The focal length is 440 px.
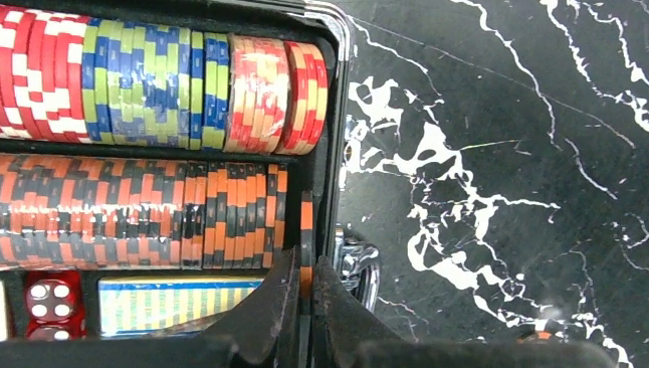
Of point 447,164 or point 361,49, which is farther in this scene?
point 447,164

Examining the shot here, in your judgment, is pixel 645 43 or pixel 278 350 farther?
pixel 645 43

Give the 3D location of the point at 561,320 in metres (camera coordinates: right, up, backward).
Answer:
(0.142, -0.081, -0.257)

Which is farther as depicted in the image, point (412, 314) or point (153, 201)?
point (412, 314)

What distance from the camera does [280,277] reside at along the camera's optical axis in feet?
0.37

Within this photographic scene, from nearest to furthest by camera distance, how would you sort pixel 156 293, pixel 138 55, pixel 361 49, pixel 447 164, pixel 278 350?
pixel 278 350 < pixel 138 55 < pixel 156 293 < pixel 361 49 < pixel 447 164

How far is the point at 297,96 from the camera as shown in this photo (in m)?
0.14

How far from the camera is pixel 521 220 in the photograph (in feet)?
0.77

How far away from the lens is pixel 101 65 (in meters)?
0.12

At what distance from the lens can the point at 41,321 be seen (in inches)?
6.04

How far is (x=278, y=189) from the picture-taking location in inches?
5.94

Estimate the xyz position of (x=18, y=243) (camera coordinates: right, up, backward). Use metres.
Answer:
(-0.093, -0.018, -0.127)

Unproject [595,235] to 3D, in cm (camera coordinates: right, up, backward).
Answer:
(15.6, -3.0, -25.1)

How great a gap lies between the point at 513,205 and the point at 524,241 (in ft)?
0.08

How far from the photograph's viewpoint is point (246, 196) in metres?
0.15

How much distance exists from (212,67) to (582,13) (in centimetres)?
18.8

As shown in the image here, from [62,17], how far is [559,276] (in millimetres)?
265

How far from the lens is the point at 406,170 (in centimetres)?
21.0

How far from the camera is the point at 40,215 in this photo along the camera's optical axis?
0.419 ft

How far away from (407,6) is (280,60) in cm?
8.3

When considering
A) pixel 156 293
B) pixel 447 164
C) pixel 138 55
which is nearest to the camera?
pixel 138 55

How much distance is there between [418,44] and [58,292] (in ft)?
0.58

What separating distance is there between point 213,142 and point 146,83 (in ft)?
0.09
